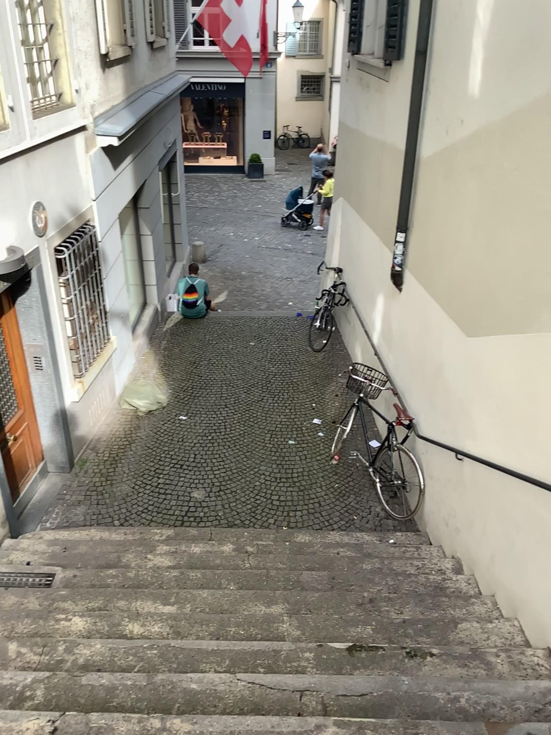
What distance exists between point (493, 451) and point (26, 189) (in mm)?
3912

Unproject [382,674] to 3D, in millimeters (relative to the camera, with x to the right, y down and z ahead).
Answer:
(500, 1468, 2842)

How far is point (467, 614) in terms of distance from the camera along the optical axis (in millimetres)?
3566

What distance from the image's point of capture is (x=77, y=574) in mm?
4023

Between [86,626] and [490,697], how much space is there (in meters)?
2.06

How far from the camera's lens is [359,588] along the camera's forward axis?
3.93m

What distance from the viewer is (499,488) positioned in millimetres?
3885

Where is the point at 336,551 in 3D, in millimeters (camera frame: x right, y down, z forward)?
(463, 1445, 4598)

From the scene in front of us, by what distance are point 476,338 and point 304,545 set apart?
2.03 metres

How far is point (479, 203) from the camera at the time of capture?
13.3 ft

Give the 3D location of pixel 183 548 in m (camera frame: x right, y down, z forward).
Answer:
(-0.68, 1.42, 4.57)

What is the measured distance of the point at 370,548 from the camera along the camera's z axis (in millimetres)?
4672

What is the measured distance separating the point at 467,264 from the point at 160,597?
2976 mm

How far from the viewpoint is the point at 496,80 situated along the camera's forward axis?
3723mm

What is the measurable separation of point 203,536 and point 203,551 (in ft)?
1.05

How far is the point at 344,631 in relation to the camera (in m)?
3.33

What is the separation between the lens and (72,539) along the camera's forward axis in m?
4.69

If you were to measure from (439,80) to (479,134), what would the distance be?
3.10 ft
